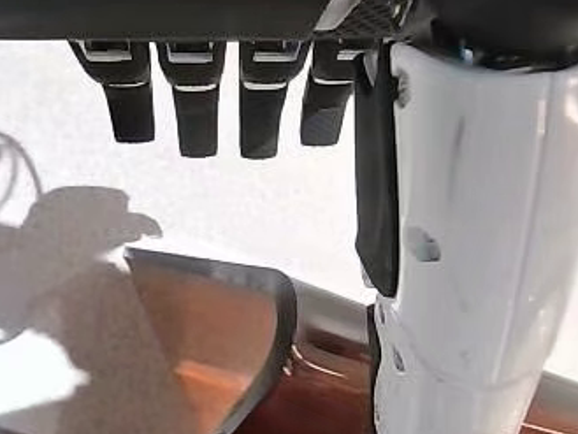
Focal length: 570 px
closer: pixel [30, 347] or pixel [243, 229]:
pixel [30, 347]
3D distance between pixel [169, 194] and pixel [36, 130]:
14 centimeters
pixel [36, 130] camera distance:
50 centimeters
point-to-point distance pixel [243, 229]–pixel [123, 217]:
12 centimeters
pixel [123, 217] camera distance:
53 centimeters
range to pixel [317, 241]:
63 centimeters
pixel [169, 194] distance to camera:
56 centimeters
